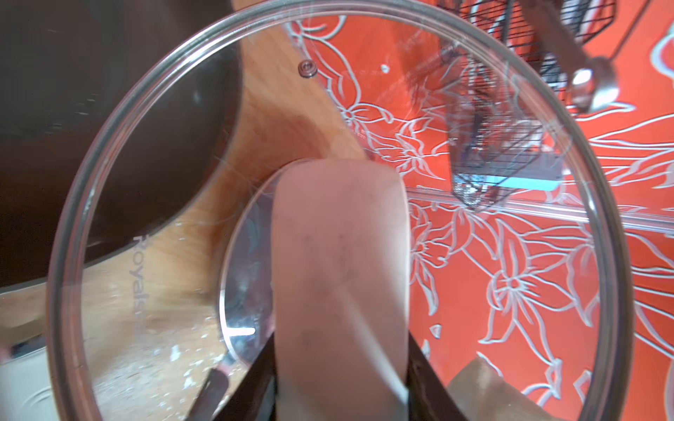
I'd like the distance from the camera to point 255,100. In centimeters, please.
38.2

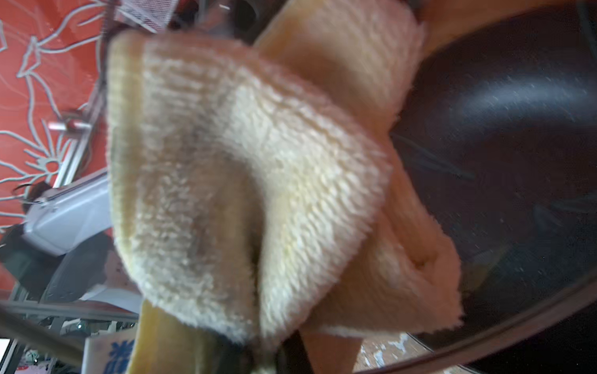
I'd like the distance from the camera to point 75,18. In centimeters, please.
50.8

